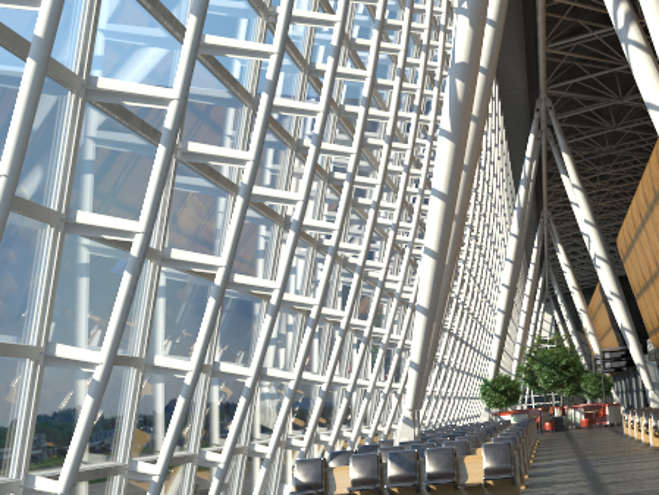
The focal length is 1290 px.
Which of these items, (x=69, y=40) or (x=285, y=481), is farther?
(x=285, y=481)

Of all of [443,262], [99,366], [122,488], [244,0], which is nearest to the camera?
[99,366]

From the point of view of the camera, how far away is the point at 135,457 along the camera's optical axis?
1387 centimetres

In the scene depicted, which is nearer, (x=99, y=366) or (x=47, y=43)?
(x=47, y=43)

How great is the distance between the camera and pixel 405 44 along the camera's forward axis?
2172 centimetres

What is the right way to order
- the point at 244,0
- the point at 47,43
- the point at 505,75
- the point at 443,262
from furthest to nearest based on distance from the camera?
the point at 505,75, the point at 443,262, the point at 244,0, the point at 47,43

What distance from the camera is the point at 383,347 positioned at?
26616 millimetres

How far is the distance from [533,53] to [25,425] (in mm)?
41365

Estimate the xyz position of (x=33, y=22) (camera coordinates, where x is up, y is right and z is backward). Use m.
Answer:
(1.66, -2.22, -10.12)

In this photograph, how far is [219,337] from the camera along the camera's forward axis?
654 inches

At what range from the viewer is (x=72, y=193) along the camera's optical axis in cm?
1127

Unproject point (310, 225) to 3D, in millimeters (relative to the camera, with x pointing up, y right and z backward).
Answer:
(300, -269, -18871)

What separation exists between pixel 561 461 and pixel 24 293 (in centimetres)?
1997

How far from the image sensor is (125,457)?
1342 centimetres

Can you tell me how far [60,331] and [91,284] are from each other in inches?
28.7

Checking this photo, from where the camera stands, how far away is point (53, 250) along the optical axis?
10943mm

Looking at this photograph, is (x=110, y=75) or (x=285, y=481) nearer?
(x=110, y=75)

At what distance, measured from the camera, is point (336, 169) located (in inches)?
898

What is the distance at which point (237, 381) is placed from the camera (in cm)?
1783

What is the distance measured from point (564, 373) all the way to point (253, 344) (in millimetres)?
39980

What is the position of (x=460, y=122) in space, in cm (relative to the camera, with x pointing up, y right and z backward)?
(235, 250, -2505)

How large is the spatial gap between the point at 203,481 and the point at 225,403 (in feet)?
3.75

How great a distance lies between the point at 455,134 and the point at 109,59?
1404 cm
